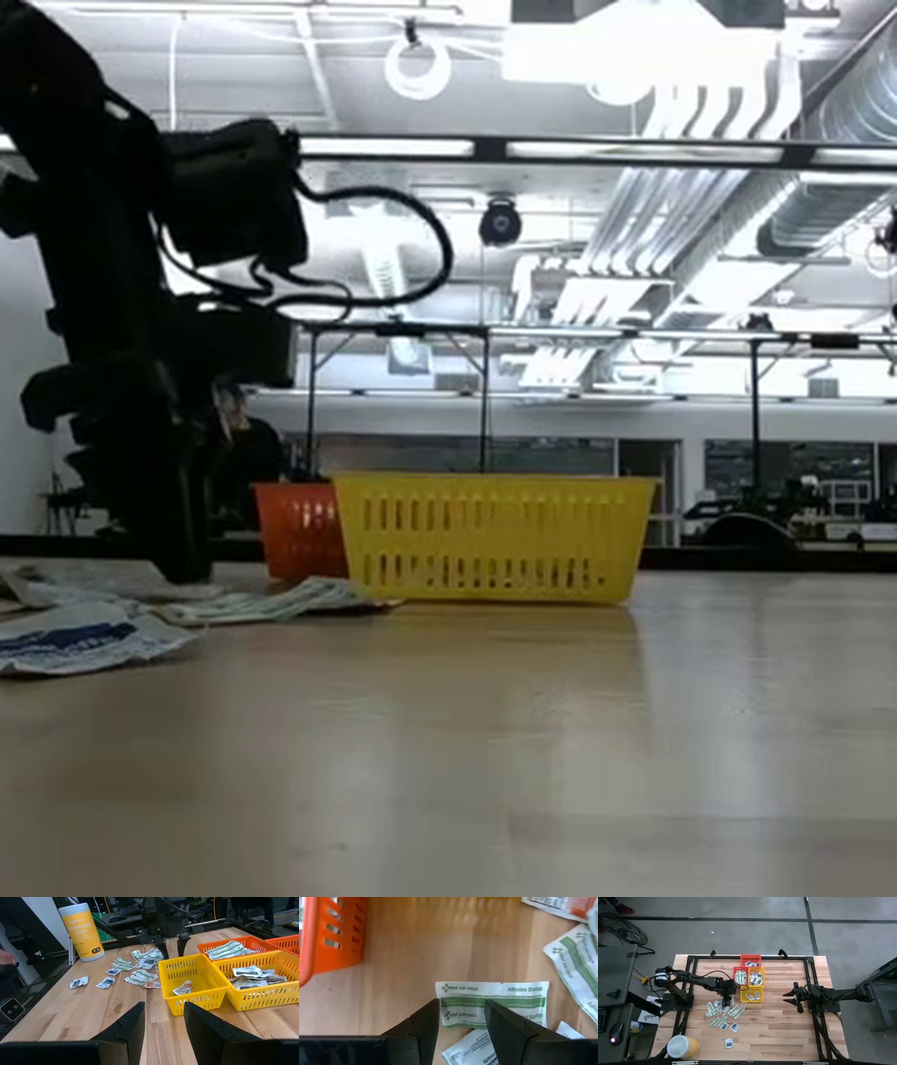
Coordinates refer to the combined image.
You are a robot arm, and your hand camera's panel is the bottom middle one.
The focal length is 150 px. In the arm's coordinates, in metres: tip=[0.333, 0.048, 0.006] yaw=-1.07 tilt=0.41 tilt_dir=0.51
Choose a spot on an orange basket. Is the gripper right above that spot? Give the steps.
Orange basket: at (327, 936)
Going straight down, the gripper lands at: (463, 1008)
Gap right in the image ≈ -0.064 m
Gap up in the image ≈ 0.037 m
Image right, in the arm's axes = (cos(yaw), sin(yaw)) = (cos(-1.07), sin(-1.07)) = (0.480, -0.877)
Image up, in the arm's axes = (-sin(yaw), cos(yaw)) = (0.877, 0.480)
Move = gap right * image right + gap up * image up = -0.064 * (0.480, -0.877) + 0.037 * (0.877, 0.480) = (0.002, 0.074) m
Target = tip + move = (0.333, 0.048) + (0.002, 0.074) = (0.335, 0.122) m
Distance to move = sqrt(0.002^2 + 0.074^2) = 0.074 m
Lined up (within 0.02 m)? 0.074 >= 0.02, so no
